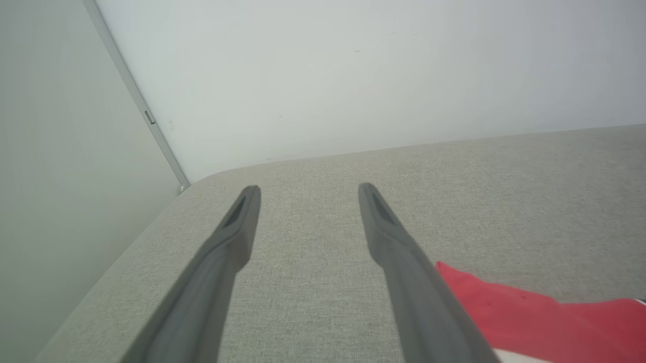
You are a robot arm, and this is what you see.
**Question:** What is the depth value of the spot at pixel <280, 42>? (in m)
**Answer:** 0.542

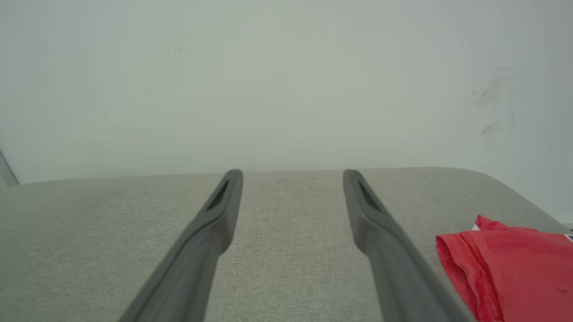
**Question:** What is the depth value of the garment seen at <532, 274>? (in m)
**Answer:** 0.217

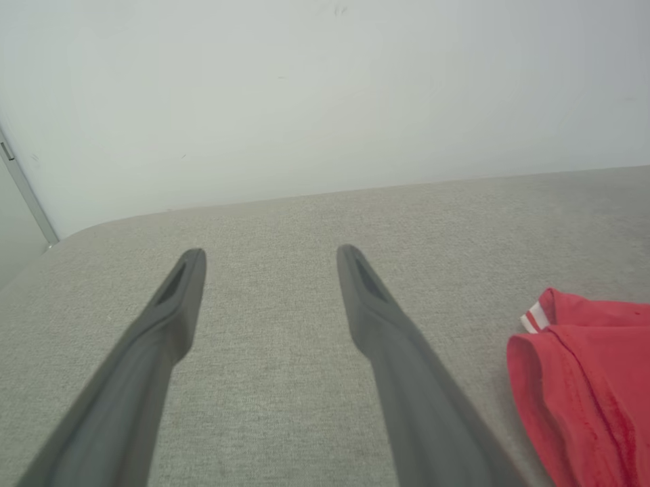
**Question:** What is the depth value of the garment seen at <620, 379>? (in m)
**Answer:** 0.180

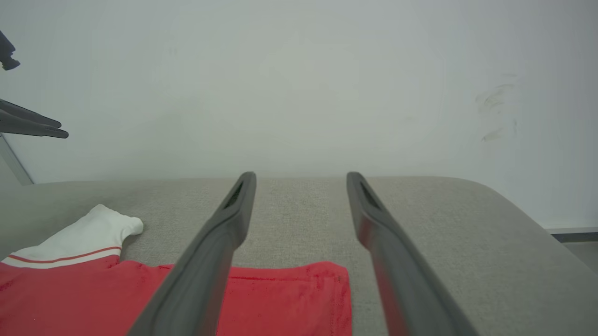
**Question:** What is the depth value of the pale wall seen at <299, 94>? (in m)
**Answer:** 0.539

